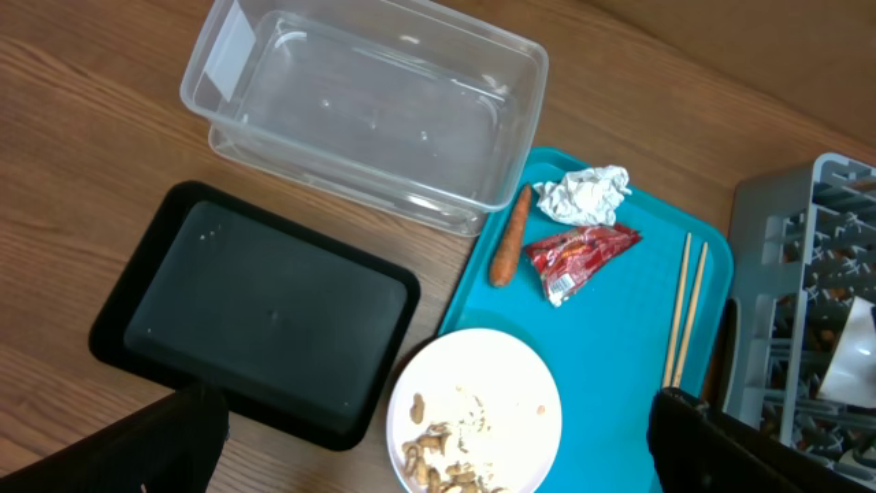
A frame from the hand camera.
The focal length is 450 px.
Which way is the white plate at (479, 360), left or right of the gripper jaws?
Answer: Right.
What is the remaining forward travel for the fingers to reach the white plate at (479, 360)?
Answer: ~30.6 cm.
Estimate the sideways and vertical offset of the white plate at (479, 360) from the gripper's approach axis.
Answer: Right 4.3 cm; down 24.8 cm.
